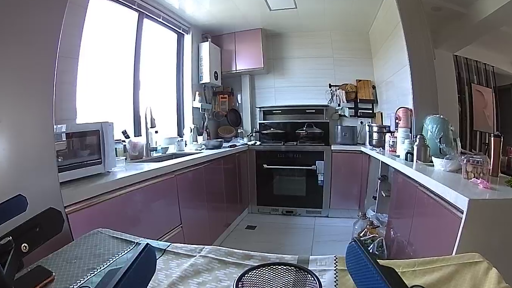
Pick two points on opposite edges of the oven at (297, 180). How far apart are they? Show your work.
Actual size ~ 83.1 cm
Edges: (254, 179), (329, 181)
Apparent size = sqrt((329 - 254)**2 + (181 - 179)**2) = 75 px
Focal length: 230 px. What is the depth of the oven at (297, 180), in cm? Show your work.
Depth = focal length * actual size / apparent size = 230 * 83.1 / 75 = 254.8 cm
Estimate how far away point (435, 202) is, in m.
0.651
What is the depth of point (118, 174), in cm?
98.5
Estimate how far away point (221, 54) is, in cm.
271.3
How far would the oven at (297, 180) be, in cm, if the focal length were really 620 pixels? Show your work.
Depth = focal length * actual size / apparent size = 620 * 83.1 / 75 = 687.0 cm
